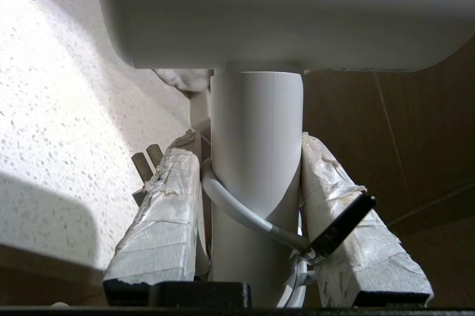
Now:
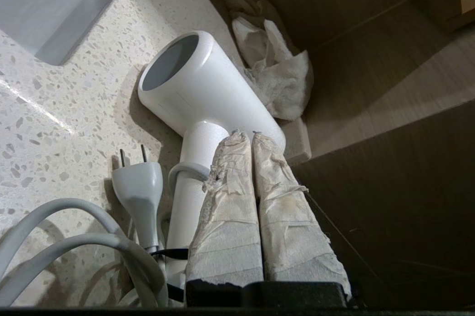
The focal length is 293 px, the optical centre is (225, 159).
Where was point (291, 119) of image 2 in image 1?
[198, 90]
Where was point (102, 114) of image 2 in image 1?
out of view
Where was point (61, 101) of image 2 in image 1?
out of view
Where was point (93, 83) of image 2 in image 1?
out of view
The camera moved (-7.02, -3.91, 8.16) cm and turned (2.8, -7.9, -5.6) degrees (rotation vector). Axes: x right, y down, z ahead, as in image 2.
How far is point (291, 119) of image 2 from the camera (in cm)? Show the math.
Same point in image 1: (198, 90)
Lens distortion: small
Corrected for the turn = (198, 90) rotated by (-2.8, 7.9, 5.6) degrees = (245, 105)
Shift in x = 245 - 291 = -46 px
Pixels from centre = 245 - 225 = 20 px
Depth = (focal length · move right - pixels from centre · move ahead) / shift = (293 · (-7.02) - 20 · 8.16) / (-46) = (-2056.86 - 163.2) / (-46) = -2220.06 / (-46) = 48.3 cm
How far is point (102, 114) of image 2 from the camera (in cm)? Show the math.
Same point in image 1: out of view, so can't triangulate
Depth by eye ≈ 19.3 cm
